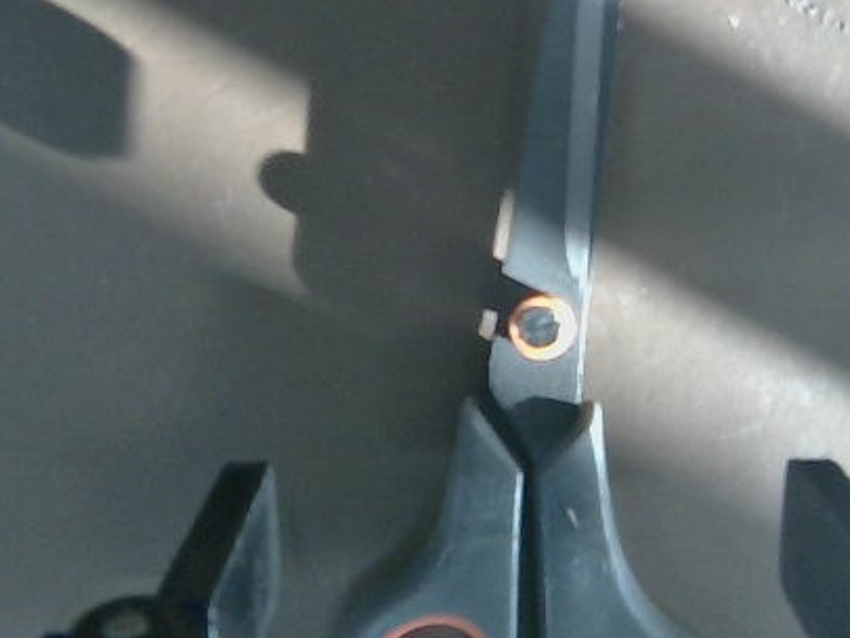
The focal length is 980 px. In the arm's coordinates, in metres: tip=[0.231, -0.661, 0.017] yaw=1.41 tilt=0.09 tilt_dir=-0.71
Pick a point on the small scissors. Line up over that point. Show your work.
Small scissors: pixel (548, 443)
Where the gripper would land: (530, 487)
Gap right in the picture ≈ 0.003 m
Gap up in the picture ≈ 0.006 m
Picture right, in the arm's axes = (cos(yaw), sin(yaw)) = (cos(1.41), sin(1.41)) = (0.160, 0.987)
Picture up, in the arm's axes = (-sin(yaw), cos(yaw)) = (-0.987, 0.160)
Move = gap right * picture right + gap up * picture up = 0.003 * (0.160, 0.987) + 0.006 * (-0.987, 0.160) = (-0.005, 0.004) m
Goal = tip + move = (0.231, -0.661) + (-0.005, 0.004) = (0.226, -0.657) m
Length of the move = sqrt((-0.005)^2 + 0.004^2) = 0.006 m
Already lined up (within 0.02 m)? 0.006 < 0.02, so yes
